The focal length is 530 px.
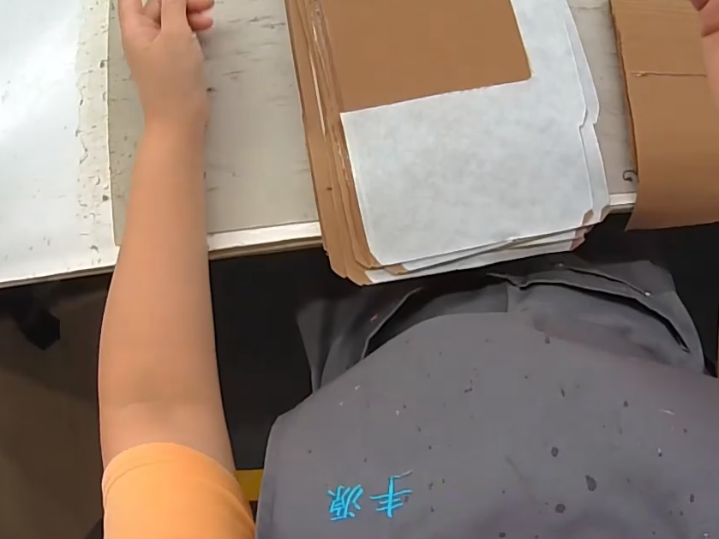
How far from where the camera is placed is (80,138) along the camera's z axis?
0.394 meters

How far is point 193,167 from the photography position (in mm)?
353

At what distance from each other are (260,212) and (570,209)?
0.226 meters

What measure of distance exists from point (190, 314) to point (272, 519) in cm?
16.3

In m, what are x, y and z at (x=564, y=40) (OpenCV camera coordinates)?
(0.147, -0.167, 0.339)

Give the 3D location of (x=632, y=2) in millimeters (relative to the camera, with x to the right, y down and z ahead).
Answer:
(212, -211, 337)

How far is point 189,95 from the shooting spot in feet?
1.094

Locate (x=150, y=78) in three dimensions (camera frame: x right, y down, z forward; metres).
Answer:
(-0.145, -0.130, 0.327)

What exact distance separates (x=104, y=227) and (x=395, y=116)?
0.249m

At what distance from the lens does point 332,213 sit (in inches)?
14.48

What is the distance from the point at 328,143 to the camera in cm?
36.2

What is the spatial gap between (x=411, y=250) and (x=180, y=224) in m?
0.159

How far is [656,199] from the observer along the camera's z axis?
1.176 ft

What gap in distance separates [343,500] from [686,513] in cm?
14.7

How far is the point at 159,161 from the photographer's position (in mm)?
333

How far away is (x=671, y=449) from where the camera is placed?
0.591 feet

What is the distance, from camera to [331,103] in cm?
35.8
